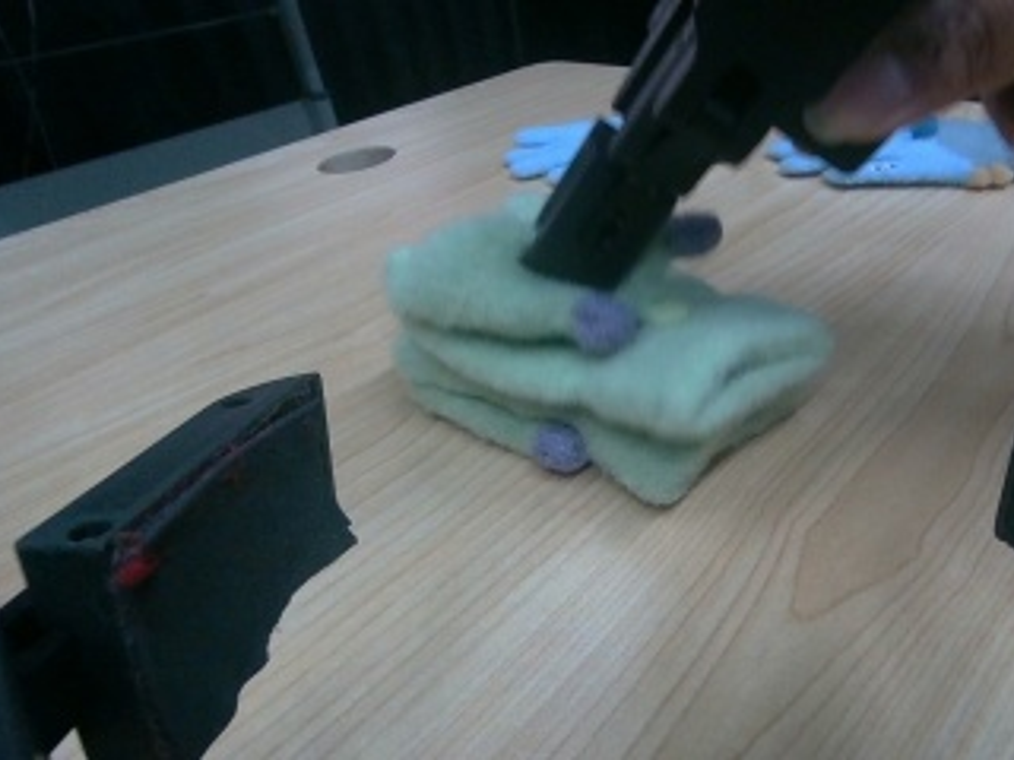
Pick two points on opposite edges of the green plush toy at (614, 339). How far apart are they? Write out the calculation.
Physical size ~ 12.1 cm
Edge pixels: (386, 265), (799, 399)
Size in pixels = sqrt((799 - 386)**2 + (399 - 265)**2) = 434 px
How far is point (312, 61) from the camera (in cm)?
153.2
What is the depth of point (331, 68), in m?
1.566
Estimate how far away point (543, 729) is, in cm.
13.2
